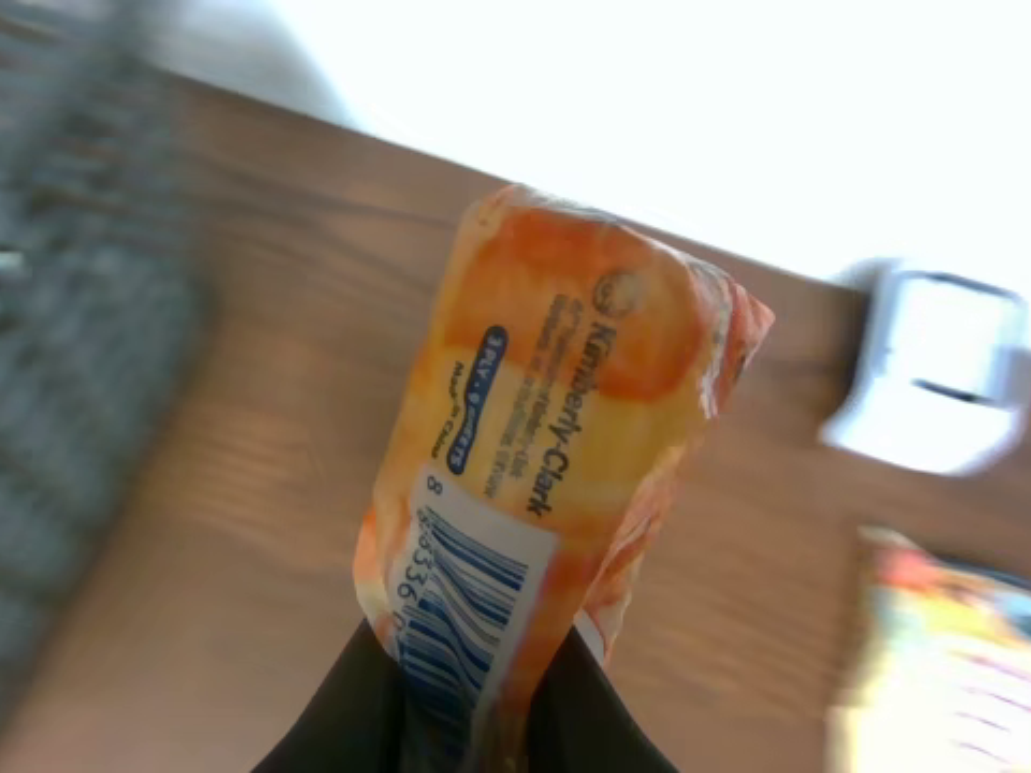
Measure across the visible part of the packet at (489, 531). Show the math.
Real span ≈ 5.3 cm
Edge pixels: (408, 697), (635, 234)
Span in the image = √((635 − 408)² + (697 − 234)²) = 516 px
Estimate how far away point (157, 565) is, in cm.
40.9
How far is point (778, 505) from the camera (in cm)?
48.0
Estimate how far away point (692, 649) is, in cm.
42.6
